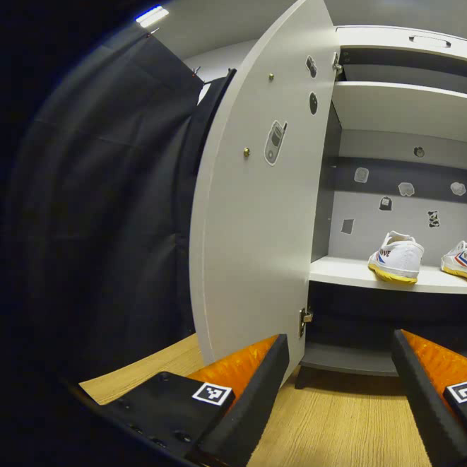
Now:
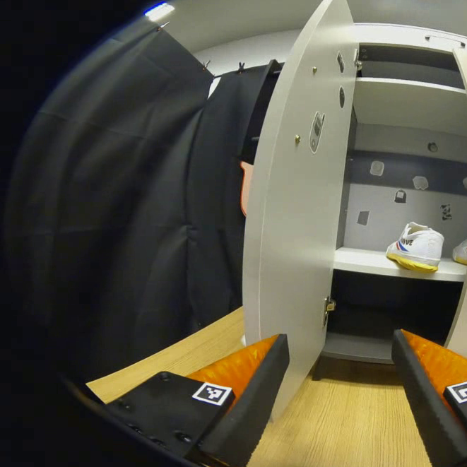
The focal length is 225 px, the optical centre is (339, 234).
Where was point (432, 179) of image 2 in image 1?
[419, 185]
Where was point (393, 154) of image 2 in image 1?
[379, 160]
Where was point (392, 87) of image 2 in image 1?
[373, 90]
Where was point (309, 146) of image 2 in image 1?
[265, 158]
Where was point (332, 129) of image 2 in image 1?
[300, 138]
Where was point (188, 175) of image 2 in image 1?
[177, 183]
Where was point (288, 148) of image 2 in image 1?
[234, 162]
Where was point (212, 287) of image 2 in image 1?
hidden
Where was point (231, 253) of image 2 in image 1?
hidden
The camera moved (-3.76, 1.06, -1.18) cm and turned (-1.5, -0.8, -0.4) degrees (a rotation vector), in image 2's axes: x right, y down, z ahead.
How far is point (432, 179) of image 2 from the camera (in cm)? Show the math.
Same point in image 1: (419, 185)
Lens distortion: too large to triangulate
Depth ≈ 61.7 cm
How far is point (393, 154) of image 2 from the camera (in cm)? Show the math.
Same point in image 1: (379, 160)
Lens distortion: too large to triangulate
Depth ≈ 62.2 cm
